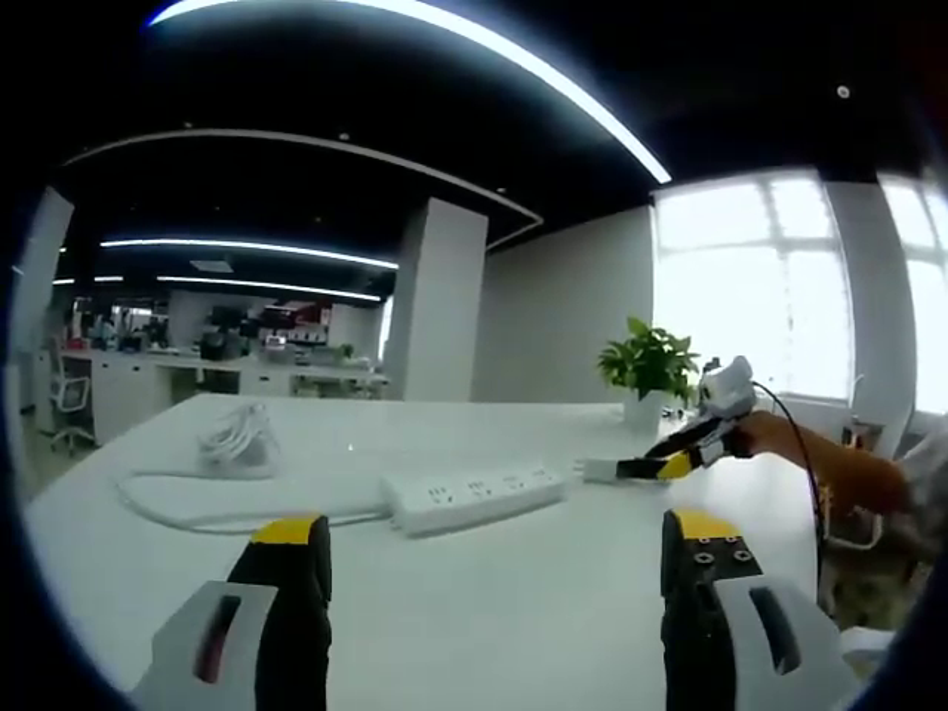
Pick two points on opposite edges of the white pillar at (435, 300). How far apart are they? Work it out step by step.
Actual size ≈ 86.4 cm
Opposite edges: (394, 296), (478, 305)
Size in pixels = √((478 − 394)² + (305 − 296)²) = 84 px
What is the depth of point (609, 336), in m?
2.641
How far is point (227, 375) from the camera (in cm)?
166.8
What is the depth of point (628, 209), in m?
2.481
